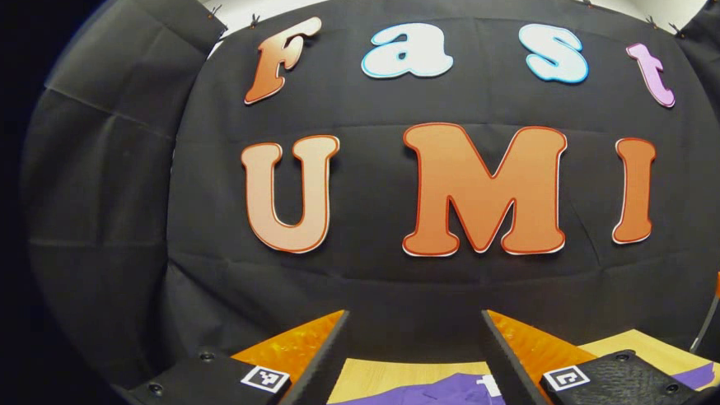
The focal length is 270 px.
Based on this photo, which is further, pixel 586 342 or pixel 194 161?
pixel 194 161

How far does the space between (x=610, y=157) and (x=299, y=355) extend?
756 mm

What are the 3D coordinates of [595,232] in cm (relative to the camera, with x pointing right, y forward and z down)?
(56.4, 44.7, 8.8)

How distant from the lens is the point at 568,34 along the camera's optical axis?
448mm

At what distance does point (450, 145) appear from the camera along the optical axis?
1.845ft

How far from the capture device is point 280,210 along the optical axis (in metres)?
0.725

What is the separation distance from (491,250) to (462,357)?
407 millimetres

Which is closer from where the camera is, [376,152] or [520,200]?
[520,200]

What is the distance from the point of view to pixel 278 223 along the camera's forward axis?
2.365ft

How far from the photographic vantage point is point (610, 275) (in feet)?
1.396

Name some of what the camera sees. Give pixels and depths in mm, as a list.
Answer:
- wooden table (380, 376): 620 mm

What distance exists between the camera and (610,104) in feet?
1.370

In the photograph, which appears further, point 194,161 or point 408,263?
point 194,161

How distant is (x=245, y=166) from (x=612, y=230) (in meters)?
1.062

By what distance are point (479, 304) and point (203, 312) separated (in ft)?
3.086

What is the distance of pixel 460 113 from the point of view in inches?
22.34

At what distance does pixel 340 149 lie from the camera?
648mm

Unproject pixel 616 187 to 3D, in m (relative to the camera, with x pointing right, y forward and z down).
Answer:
(0.631, 0.422, -0.044)
